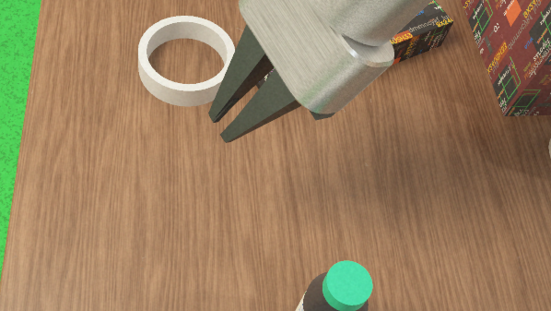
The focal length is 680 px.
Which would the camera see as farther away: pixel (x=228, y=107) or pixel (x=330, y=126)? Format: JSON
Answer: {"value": "pixel (x=330, y=126)"}
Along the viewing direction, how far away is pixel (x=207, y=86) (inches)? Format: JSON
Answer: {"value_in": 24.3}
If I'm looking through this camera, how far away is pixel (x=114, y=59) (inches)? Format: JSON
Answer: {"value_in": 25.5}
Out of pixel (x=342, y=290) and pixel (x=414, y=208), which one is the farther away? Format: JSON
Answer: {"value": "pixel (x=414, y=208)"}
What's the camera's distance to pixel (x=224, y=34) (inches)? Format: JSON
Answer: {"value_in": 25.7}
